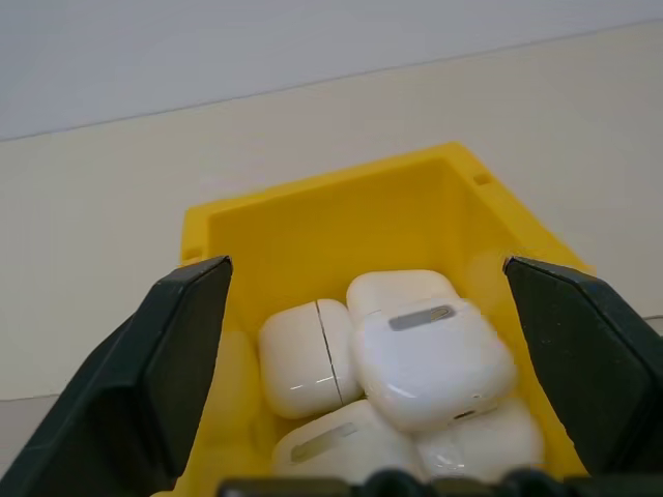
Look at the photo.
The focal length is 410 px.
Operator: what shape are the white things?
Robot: they're rounded blocks with smooth, curved corners.
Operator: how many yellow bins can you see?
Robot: just one
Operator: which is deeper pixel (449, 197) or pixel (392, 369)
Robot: Pixel (449, 197)
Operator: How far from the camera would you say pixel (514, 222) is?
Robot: 132 millimetres
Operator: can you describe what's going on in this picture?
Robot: a gripper with dark jaws is held over a yellow plastic bin on a pale surface. inside the bin there's a small pile of glossy white cases that look like earbud charging cases.
